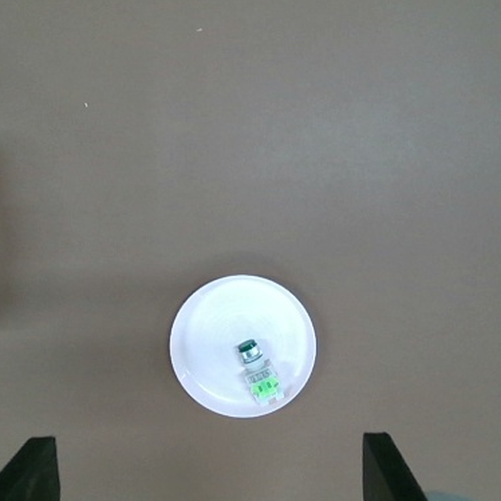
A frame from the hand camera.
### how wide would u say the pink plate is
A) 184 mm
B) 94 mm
A

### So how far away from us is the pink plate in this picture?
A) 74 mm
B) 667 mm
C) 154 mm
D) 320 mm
B

